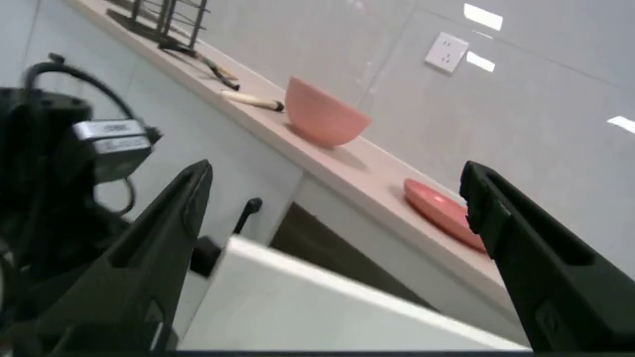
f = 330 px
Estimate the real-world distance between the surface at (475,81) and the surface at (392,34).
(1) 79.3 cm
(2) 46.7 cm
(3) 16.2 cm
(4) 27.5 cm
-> (4) 27.5 cm
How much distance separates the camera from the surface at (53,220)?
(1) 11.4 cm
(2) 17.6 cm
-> (2) 17.6 cm
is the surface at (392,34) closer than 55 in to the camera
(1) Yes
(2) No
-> (1) Yes
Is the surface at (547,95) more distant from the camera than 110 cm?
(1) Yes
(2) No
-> (2) No
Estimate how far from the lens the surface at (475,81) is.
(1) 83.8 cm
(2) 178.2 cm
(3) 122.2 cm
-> (1) 83.8 cm
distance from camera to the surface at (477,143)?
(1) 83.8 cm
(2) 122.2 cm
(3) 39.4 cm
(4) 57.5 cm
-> (1) 83.8 cm
